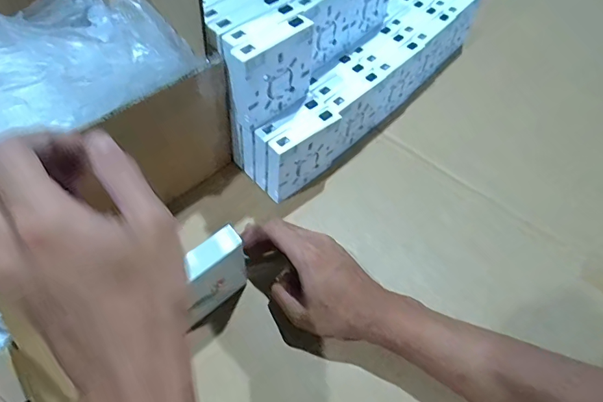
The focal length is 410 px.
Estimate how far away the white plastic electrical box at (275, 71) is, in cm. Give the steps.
Opposite edges: (270, 23), (270, 120)
True size: about 9.4 cm
Apparent size = 120 - 23 = 97 px
Distance from the camera = focal length * true size / apparent size = 410 * 9.4 / 97 = 39.7 cm
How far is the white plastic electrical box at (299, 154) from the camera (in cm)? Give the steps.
Opposite edges: (340, 115), (267, 193)
True size: about 11.8 cm
Apparent size = sqrt((340 - 267)^2 + (193 - 115)^2) = 107 px
Distance from the camera = focal length * true size / apparent size = 410 * 11.8 / 107 = 45.2 cm
